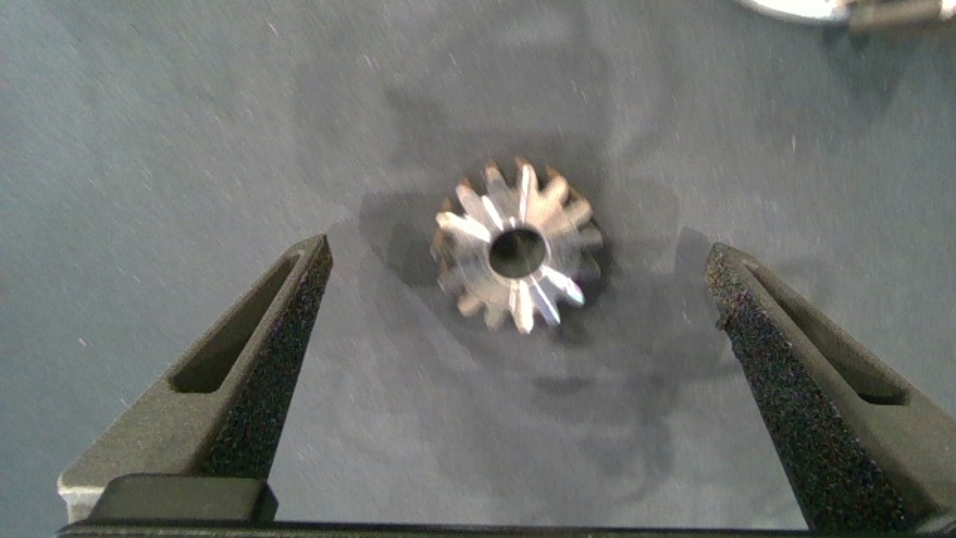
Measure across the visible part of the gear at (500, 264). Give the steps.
Physical size ≈ 4.2 cm
Endpoints: (459, 306), (572, 193)
Apparent size = √((572 − 459)² + (306 − 193)²) = 160 px
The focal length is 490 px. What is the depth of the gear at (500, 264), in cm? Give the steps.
Depth = focal length × physical size ÷ apparent size = 490 × 4.2 ÷ 160 = 12.9 cm
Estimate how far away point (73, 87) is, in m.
0.133
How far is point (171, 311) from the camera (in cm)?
15.5
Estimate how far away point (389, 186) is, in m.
0.142
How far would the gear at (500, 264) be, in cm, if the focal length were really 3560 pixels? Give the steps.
Depth = focal length × physical size ÷ apparent size = 3560 × 4.2 ÷ 160 = 93.5 cm
